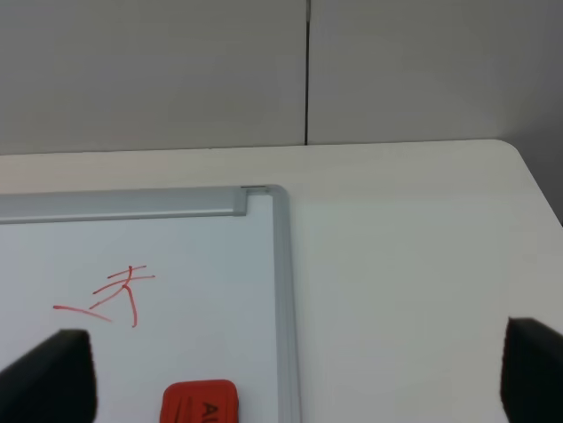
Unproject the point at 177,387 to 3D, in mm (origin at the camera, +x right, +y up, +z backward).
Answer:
(-79, -133, -414)

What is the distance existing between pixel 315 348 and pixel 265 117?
29.2cm

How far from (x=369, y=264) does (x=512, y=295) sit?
13.1cm

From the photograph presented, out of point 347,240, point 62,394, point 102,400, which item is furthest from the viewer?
point 347,240

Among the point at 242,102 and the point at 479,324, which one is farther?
the point at 242,102

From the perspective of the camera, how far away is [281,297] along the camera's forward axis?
0.49m

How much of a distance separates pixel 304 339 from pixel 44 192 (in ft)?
1.09

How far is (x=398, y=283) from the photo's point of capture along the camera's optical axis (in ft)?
1.67

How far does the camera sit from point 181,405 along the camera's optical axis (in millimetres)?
402

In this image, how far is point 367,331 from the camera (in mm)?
472

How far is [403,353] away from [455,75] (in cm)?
32.4

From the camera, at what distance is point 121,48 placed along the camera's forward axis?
56.7 cm

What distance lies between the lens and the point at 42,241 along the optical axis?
21.58 inches

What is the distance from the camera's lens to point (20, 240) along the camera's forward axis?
1.802 feet

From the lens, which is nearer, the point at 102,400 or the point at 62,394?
the point at 62,394

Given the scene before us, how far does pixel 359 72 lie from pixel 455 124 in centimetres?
14.6

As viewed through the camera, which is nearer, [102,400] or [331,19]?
[102,400]

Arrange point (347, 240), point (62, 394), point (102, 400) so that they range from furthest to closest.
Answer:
point (347, 240) > point (102, 400) > point (62, 394)

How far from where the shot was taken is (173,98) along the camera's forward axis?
0.61 metres

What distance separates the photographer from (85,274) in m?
0.52

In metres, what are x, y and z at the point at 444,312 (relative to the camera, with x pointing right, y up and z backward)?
(0.146, -0.090, -0.485)

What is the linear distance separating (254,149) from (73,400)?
565 millimetres

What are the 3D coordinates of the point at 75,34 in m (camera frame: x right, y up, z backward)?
(-0.208, 0.179, -0.553)
